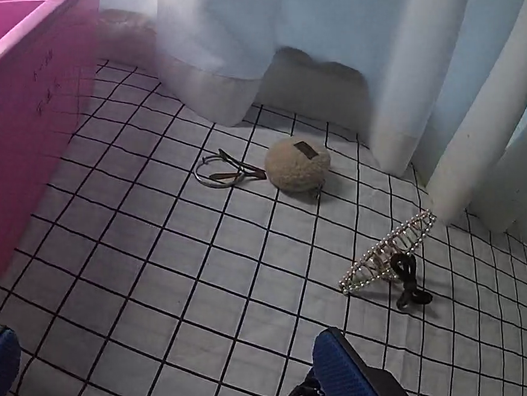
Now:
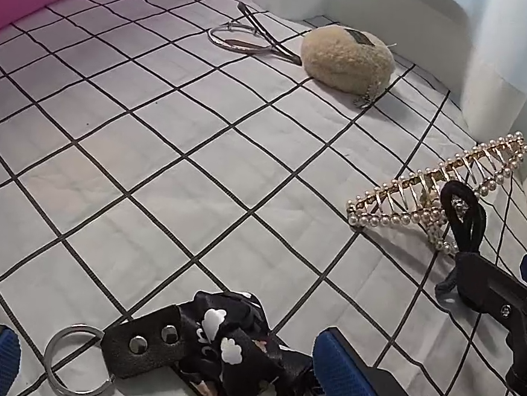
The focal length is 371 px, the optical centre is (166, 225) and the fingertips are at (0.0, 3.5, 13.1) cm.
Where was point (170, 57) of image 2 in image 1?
[186, 215]
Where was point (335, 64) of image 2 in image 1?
[298, 181]
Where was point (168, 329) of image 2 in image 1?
out of view
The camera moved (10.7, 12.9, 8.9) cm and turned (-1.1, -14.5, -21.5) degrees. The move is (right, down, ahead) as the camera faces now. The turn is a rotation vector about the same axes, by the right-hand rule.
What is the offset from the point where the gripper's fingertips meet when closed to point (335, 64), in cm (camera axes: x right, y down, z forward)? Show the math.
Same point in image 1: (298, 181)
Lens distortion: too large to triangulate
Estimated depth ≈ 22.1 cm
Right of the camera ≈ 11.7 cm
Down from the camera ≈ -11.2 cm
From the fingertips = (right, down, depth) − fingertips = (11.7, -11.2, 22.1) − (0.0, 3.5, 13.1) = (11.7, -14.7, 9.0) cm
Would closing now pinch that exact spot? no
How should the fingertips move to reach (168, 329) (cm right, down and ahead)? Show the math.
Same point in image 1: out of view, so can't triangulate
Estimated depth ≈ 13.7 cm
Right of the camera = (x − centre x) × depth / focal length = (168 − 166) × 13.7 / 371 = 0.1 cm
Down from the camera = (y − centre y) × depth / focal length = (329 − 225) × 13.7 / 371 = 3.8 cm
From the fingertips = (right, down, depth) − fingertips = (0.1, 3.8, 13.7) − (0.0, 3.5, 13.1) = (0.1, 0.3, 0.6) cm
Would closing now pinch that exact spot? maybe
